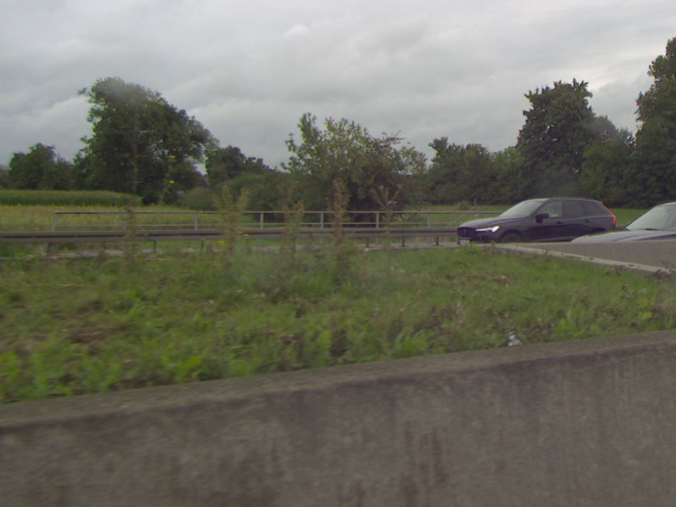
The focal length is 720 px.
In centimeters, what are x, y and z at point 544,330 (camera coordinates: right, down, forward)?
(86, 32, 296)

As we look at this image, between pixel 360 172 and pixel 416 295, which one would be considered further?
pixel 360 172

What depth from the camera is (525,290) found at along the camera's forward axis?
3.85 m

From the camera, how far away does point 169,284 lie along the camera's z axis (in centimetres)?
422

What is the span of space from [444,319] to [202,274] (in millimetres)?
1690

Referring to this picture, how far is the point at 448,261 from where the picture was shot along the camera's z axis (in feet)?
17.9

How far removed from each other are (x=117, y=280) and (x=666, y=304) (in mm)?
2838

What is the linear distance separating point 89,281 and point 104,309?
107 centimetres

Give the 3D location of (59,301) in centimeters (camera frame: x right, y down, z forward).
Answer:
(-132, 21, 389)

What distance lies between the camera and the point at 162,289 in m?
4.00

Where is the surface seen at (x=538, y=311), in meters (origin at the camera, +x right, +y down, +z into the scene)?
(0.93, 0.27, 3.31)

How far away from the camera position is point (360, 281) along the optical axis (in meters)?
3.89

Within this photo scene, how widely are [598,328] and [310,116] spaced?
49.1 meters

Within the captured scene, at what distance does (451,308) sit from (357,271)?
1.37 m

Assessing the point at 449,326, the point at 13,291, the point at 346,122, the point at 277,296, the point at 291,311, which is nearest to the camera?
the point at 449,326

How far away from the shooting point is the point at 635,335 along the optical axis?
274 cm

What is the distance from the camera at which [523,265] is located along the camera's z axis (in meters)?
5.44

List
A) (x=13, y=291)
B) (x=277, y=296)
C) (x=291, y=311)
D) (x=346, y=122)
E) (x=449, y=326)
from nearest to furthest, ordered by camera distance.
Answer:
1. (x=449, y=326)
2. (x=291, y=311)
3. (x=277, y=296)
4. (x=13, y=291)
5. (x=346, y=122)

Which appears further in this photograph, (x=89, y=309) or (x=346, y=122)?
(x=346, y=122)

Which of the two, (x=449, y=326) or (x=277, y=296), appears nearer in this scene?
(x=449, y=326)

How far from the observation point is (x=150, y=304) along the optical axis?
149 inches

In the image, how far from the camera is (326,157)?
158 ft

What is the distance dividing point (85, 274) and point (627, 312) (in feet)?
10.5
